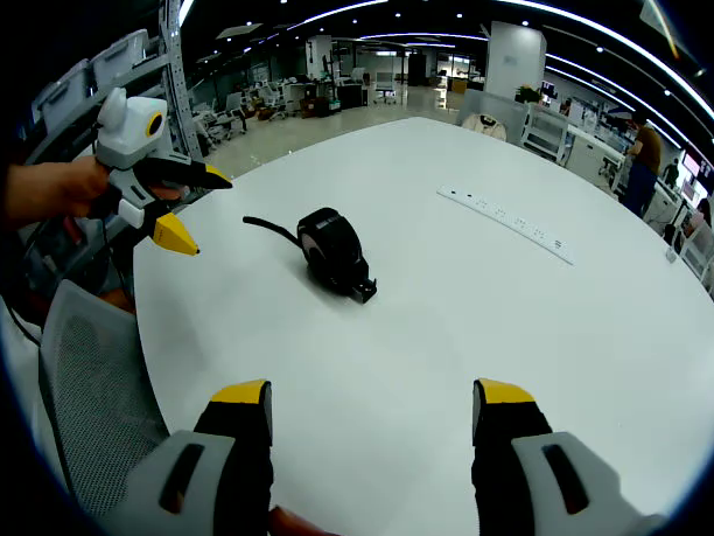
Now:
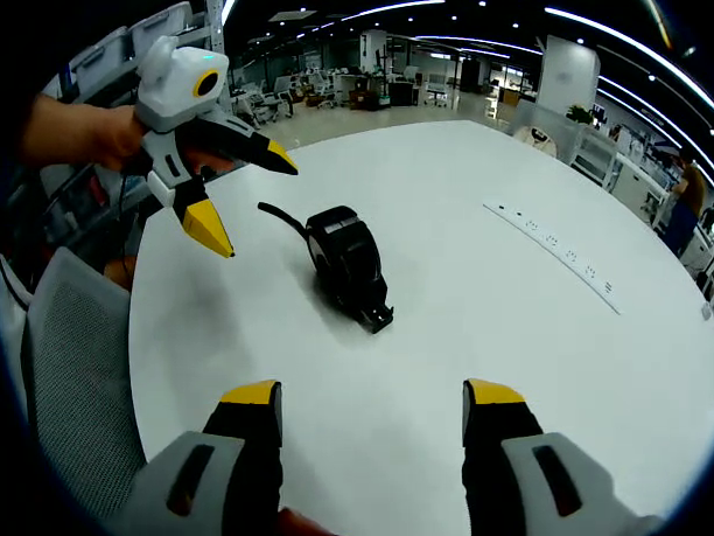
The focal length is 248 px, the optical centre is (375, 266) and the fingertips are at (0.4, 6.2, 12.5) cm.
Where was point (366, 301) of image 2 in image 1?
[354, 279]
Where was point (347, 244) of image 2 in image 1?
[335, 235]
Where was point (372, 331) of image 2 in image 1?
[362, 301]
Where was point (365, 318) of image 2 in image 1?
[355, 291]
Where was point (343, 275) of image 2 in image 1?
[335, 260]
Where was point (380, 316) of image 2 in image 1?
[367, 288]
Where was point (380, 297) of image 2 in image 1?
[364, 273]
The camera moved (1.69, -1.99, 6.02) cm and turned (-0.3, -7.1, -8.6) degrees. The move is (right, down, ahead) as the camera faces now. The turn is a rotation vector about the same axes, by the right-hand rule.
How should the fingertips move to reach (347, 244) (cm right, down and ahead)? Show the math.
Same point in image 1: (335, 235)
Lens distortion: small
Without the rotation = (335, 235) rotated by (0.3, 7.1, 8.6) degrees = (371, 231)
Disparity in x = 371 - 347 = 24 px
Pixels from centre = 371 - 375 = -4 px
Depth = (focal length * move right - pixels from centre * move ahead) / disparity = (248 * 1.69 - (-4) * 6.02) / 24 = (419.12 - (-24.08)) / 24 = 443.2 / 24 = 18.5 cm
Right of the camera = (x - centre x) * depth / focal length = (347 - 375) * 18.5 / 248 = -2.1 cm
Down from the camera = (y - centre y) * depth / focal length = (244 - 266) * 18.5 / 248 = -1.6 cm
Offset = (right, down, depth) - fingertips = (-2.1, -1.6, 18.5) - (0.4, 6.2, 12.5) = (-2.5, -7.8, 6.0) cm
Between the fingers? no
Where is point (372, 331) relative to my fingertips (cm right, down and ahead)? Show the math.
Same point in image 1: (362, 301)
Lens distortion: small
Without the rotation = (362, 301) rotated by (0.3, 7.1, 8.6) degrees = (388, 300)
Disparity in y = 300 - 331 = -31 px
Pixels from centre = 300 - 266 = 34 px
Depth = (focal length * move down - pixels from centre * move ahead) / disparity = (248 * (-1.99) - 34 * 6.02) / (-31) = (-493.52 - 204.68) / (-31) = -698.2 / (-31) = 22.5 cm
Right of the camera = (x - centre x) * depth / focal length = (372 - 375) * 22.5 / 248 = -0.3 cm
Down from the camera = (y - centre y) * depth / focal length = (331 - 266) * 22.5 / 248 = 5.9 cm
Offset = (right, down, depth) - fingertips = (-0.3, 5.9, 22.5) - (0.4, 6.2, 12.5) = (-0.7, -0.3, 10.0) cm
Between the fingers? no
